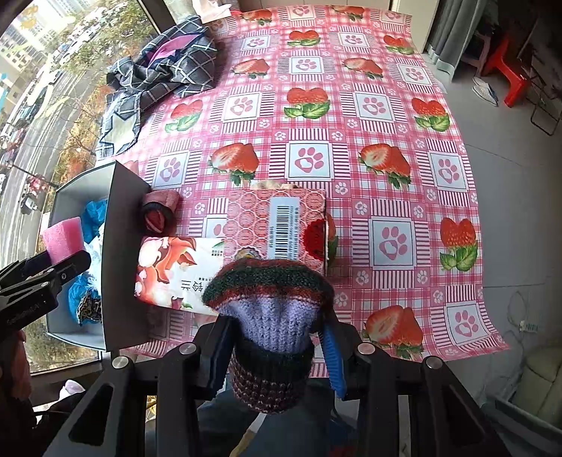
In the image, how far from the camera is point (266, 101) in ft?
1.212

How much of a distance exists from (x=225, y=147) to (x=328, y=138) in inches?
6.59

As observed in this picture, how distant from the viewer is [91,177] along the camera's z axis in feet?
0.968

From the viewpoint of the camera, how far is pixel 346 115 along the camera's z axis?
1.115 feet

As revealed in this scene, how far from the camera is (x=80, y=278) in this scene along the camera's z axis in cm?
29.3

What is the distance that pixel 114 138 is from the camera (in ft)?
1.337

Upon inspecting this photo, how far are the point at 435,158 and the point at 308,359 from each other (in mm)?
365

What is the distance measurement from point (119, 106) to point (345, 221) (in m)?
0.546

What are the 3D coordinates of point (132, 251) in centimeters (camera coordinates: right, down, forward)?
(-23.0, 3.1, 30.4)

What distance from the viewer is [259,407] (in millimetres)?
86

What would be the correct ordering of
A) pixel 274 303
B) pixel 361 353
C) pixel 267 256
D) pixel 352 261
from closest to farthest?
pixel 361 353, pixel 274 303, pixel 267 256, pixel 352 261

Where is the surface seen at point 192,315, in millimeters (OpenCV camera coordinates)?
(-127, 124, 299)

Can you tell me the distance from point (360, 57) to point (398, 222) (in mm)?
353

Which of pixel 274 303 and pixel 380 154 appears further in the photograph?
pixel 380 154

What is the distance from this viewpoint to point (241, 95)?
1.259 ft

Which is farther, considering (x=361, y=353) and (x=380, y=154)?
(x=380, y=154)

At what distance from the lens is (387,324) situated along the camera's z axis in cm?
27.4

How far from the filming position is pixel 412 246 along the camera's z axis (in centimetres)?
28.6

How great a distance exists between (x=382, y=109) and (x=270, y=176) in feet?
0.751

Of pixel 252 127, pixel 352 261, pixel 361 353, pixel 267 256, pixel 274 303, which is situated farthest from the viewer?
pixel 252 127

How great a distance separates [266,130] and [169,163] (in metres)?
0.184

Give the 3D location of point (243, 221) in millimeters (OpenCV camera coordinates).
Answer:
(-28, -5, 174)

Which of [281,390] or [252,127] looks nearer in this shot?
[281,390]
